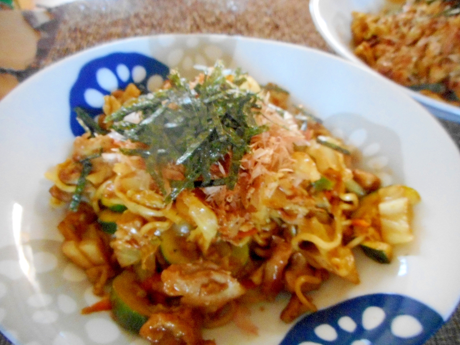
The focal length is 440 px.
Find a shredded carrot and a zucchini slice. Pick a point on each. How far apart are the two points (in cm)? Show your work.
Shredded carrot: at (98, 306), depth ≈ 23.9 cm
Zucchini slice: at (130, 302), depth ≈ 23.9 cm
Gap in the image plane ≈ 1.7 cm
Depth gap = 23.9 − 23.9 = 0.0 cm
Straight-line distance = √(gap in the image plane² + depth gap²) = √(1.7² + 0.0²) = 1.7 cm
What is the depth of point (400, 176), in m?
0.275
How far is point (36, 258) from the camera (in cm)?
24.0
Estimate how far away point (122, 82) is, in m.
0.329
